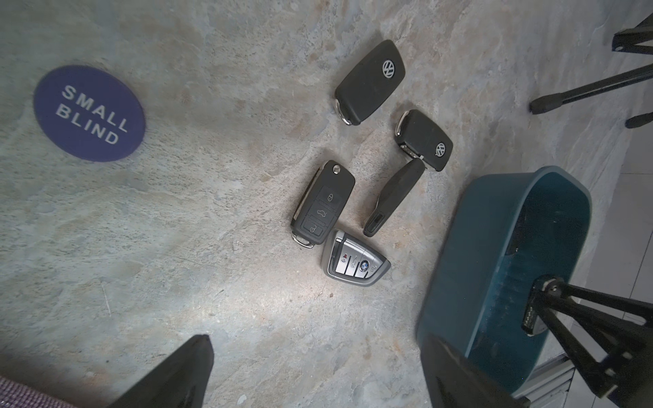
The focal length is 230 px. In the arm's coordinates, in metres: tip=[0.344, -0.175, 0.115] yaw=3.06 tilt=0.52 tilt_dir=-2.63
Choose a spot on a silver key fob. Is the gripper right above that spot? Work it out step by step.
Silver key fob: at (354, 264)
Going straight down, the gripper lands at: (265, 256)
Error right in the image ≈ 0.076 m
Error up in the image ≈ -0.015 m
Image right, in the arm's axes = (cos(yaw), sin(yaw)) = (cos(3.06), sin(3.06)) = (-0.997, 0.082)
Image up, in the arm's axes = (-sin(yaw), cos(yaw)) = (-0.082, -0.997)
Move = error right × image right + error up × image up = 0.076 × (-0.997, 0.082) + (-0.015) × (-0.082, -0.997) = (-0.075, 0.021) m
New position = tip + move = (0.344, -0.175) + (-0.075, 0.021) = (0.269, -0.154) m
Length of the move = √((-0.075)² + 0.021²) = 0.078 m
Lined up (within 0.02 m)? 0.078 ≥ 0.02, so no
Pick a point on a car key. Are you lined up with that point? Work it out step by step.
Car key: at (325, 197)
Going straight down, the gripper lands at: (265, 256)
Error right in the image ≈ 0.045 m
Error up in the image ≈ 0.044 m
Image right, in the arm's axes = (cos(yaw), sin(yaw)) = (cos(3.06), sin(3.06)) = (-0.997, 0.082)
Image up, in the arm's axes = (-sin(yaw), cos(yaw)) = (-0.082, -0.997)
Move = error right × image right + error up × image up = 0.045 × (-0.997, 0.082) + 0.044 × (-0.082, -0.997) = (-0.048, -0.040) m
New position = tip + move = (0.344, -0.175) + (-0.048, -0.040) = (0.296, -0.215) m
Length of the move = √((-0.048)² + (-0.040)²) = 0.062 m
Lined up (within 0.02 m)? 0.062 ≥ 0.02, so no
